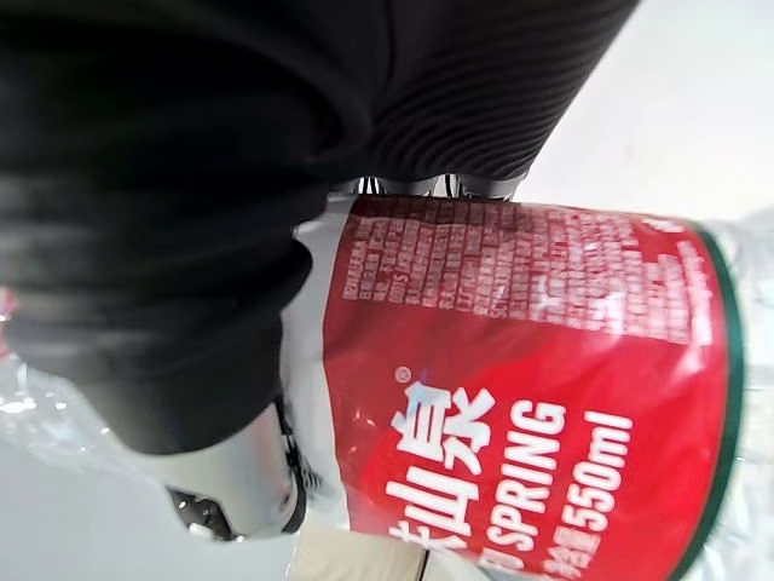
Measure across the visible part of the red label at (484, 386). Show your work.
Physical size ~ 7.2 cm
Endpoints: (324, 372), (741, 410)
Apparent size = sqrt((741 - 324)**2 + (410 - 372)**2) = 419 px
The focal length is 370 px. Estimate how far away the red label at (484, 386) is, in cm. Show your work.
Distance = focal length * physical size / apparent size = 370 * 7.2 / 419 = 6.4 cm
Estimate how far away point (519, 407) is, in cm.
6.6
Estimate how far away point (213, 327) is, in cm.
5.1
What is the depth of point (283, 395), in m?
0.07
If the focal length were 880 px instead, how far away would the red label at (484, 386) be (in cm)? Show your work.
Distance = focal length * physical size / apparent size = 880 * 7.2 / 419 = 15.1 cm
